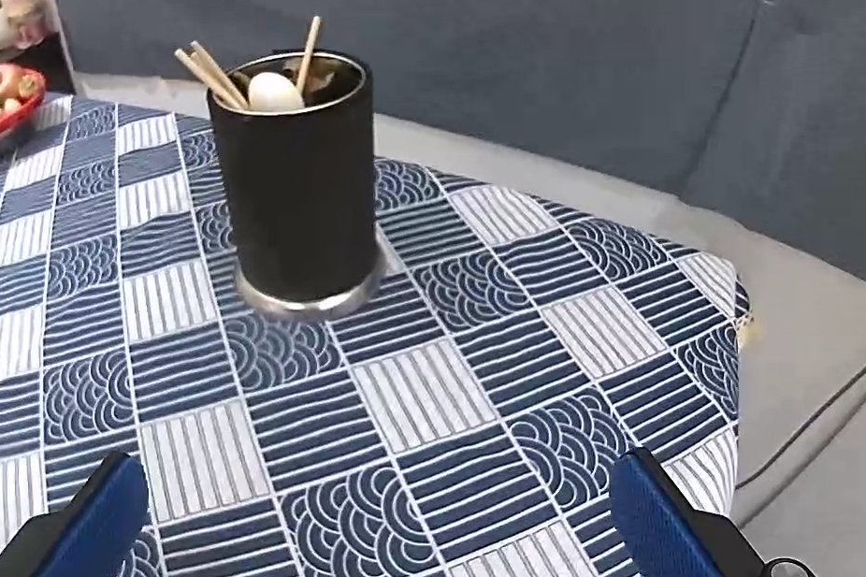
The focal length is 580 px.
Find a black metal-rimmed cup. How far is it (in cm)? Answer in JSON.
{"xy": [296, 172], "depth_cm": 33.8}
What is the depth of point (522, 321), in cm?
41.0
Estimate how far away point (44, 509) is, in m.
0.306
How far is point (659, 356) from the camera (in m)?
0.381
